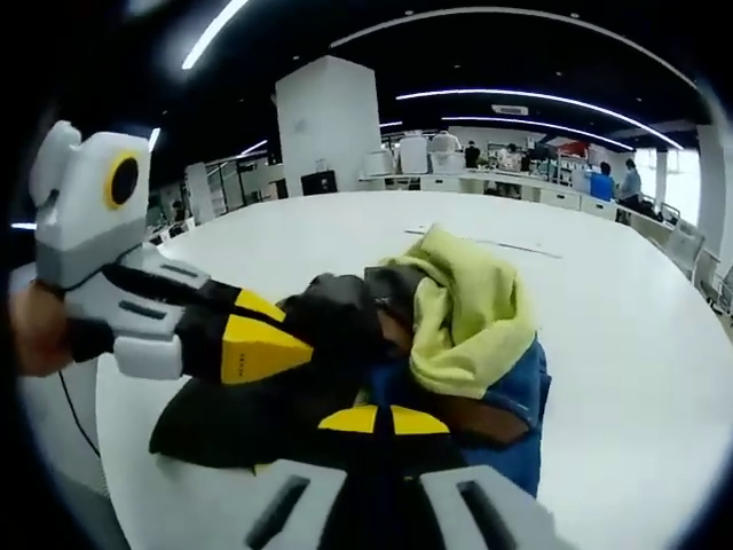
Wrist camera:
How far into the scene is pixel (491,100), counting from the camera? around 145.4 inches
What's the distance from my viewpoint to pixel (320,453)? around 2.6 inches
Which sits further from the lens, pixel (434,171) or pixel (174,322)? pixel (434,171)
Give an estimate of the distance between pixel (320,453) and pixel (434,171). around 93.2 inches
